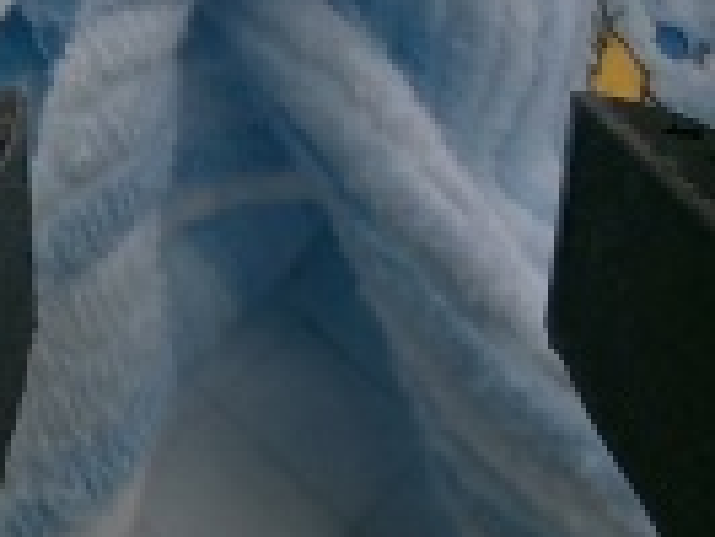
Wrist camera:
camera to the spot at (287, 480) distance pls
(Unit: cm) Reply in plain English. Seen from the camera, the spot at (287, 480) lies at a depth of 15.5 centimeters.
Along the viewing direction, how far away is the spot at (422, 491) in cm? Reply in plain English. The depth of the spot at (422, 491) is 16.1 centimeters.
Which sits in front relative to the camera, the spot at (497, 400) or the spot at (594, 394)? Reply in plain English. Comparing the spot at (497, 400) and the spot at (594, 394), the smaller distance from the camera belongs to the spot at (594, 394).
Could you estimate how far the spot at (137, 174) is from the camera in cm? Reply in plain English. The camera sees the spot at (137, 174) at a depth of 11.8 centimeters.
The spot at (497, 400) from the spot at (422, 491), distance in cm? Reply in plain English. Between the spot at (497, 400) and the spot at (422, 491), the distance is 4.1 centimeters.
Let me know the depth of the spot at (615, 244). (Unit: cm) Reply in plain English. The spot at (615, 244) sits 9.5 centimeters from the camera.
